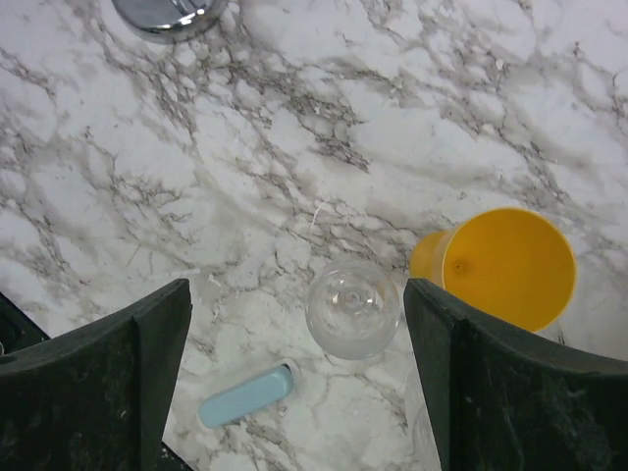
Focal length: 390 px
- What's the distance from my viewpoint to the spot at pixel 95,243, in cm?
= 44.8
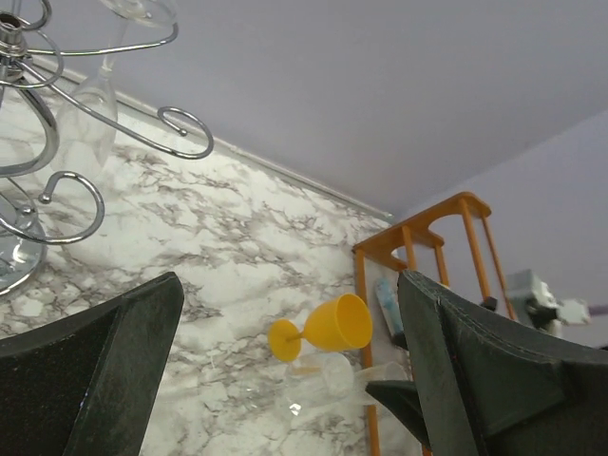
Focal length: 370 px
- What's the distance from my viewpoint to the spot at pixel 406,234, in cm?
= 79.3
